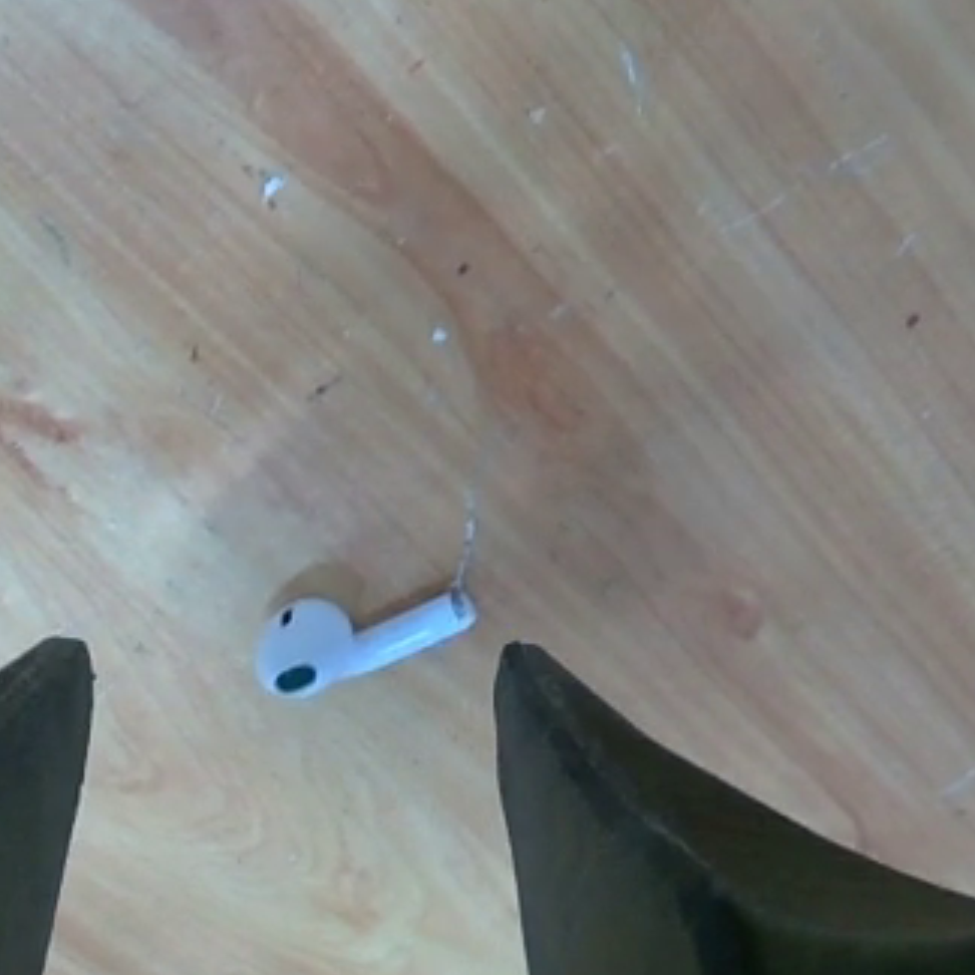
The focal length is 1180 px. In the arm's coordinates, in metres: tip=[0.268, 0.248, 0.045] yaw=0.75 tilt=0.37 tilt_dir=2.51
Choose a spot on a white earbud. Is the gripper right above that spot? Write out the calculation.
White earbud: at (311, 648)
Spot straight below the gripper: (312, 550)
Offset right in the picture ≈ -0.001 m
Offset up in the picture ≈ -0.017 m
Picture right, in the arm's axes = (cos(yaw), sin(yaw)) = (cos(0.75), sin(0.75)) = (0.732, 0.682)
Picture up, in the arm's axes = (-sin(yaw), cos(yaw)) = (-0.682, 0.732)
Move = offset right × picture right + offset up × picture up = -0.001 × (0.732, 0.682) + (-0.017) × (-0.682, 0.732) = (0.011, -0.013) m
Goal = tip + move = (0.268, 0.248) + (0.011, -0.013) = (0.279, 0.235) m
Length of the move = √(0.011² + (-0.013)²) = 0.017 m
Lined up (within 0.02 m)? 0.017 < 0.02, so yes
